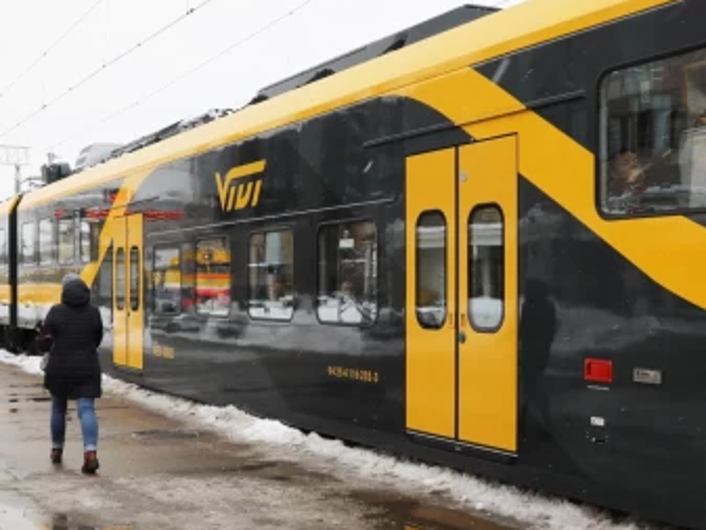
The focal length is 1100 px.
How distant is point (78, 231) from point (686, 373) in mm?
13133

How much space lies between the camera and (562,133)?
22.3 ft

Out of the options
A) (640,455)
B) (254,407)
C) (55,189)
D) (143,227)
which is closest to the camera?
(640,455)

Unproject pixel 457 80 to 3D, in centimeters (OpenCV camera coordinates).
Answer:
(74, -130, 786)

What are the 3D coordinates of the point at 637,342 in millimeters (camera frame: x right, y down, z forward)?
(1617, 440, 6202)

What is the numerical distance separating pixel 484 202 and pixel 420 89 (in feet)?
4.10

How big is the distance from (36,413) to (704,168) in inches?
370

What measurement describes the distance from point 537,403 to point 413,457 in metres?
2.26

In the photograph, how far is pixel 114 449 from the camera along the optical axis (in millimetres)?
10221

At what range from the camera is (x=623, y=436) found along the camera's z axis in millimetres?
6279

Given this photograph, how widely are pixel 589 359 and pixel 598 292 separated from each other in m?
0.41

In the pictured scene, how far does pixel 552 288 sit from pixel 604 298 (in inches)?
18.6

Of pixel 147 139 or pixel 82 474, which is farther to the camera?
pixel 147 139

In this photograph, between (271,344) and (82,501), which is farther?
(271,344)

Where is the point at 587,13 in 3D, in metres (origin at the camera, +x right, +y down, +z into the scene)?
(1.40, -1.50, 6.68)

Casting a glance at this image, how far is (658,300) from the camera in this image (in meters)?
6.05

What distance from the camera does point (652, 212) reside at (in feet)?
20.1

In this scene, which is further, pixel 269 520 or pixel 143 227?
pixel 143 227

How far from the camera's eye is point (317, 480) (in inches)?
335

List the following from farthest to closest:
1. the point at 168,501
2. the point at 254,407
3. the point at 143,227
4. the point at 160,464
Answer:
the point at 143,227
the point at 254,407
the point at 160,464
the point at 168,501

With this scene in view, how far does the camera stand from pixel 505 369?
7230 millimetres

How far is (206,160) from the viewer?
1231 centimetres

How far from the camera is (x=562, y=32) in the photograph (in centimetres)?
685
